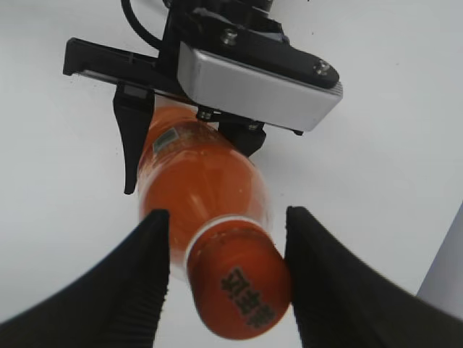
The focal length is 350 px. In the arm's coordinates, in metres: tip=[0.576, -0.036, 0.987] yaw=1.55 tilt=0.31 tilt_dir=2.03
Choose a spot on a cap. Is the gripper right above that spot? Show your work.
Cap: pixel (243, 286)
Spot straight below the gripper: (229, 234)
Gap right in the image ≈ -0.007 m, ignoring height (the point only appears right of the landing spot because of the viewpoint)
Gap up in the image ≈ 0.004 m
Image right, in the arm's axes = (cos(yaw), sin(yaw)) = (cos(1.55), sin(1.55)) = (0.021, 1.000)
Image up, in the arm's axes = (-sin(yaw), cos(yaw)) = (-1.000, 0.021)
Move = gap right · image right + gap up · image up = -0.007 · (0.021, 1.000) + 0.004 · (-1.000, 0.021) = (-0.004, -0.007) m
New position = tip + move = (0.576, -0.036) + (-0.004, -0.007) = (0.572, -0.043) m
Distance to move = √((-0.004)² + (-0.007)²) = 0.008 m
Lined up (within 0.02 m)? 0.008 < 0.02, so yes
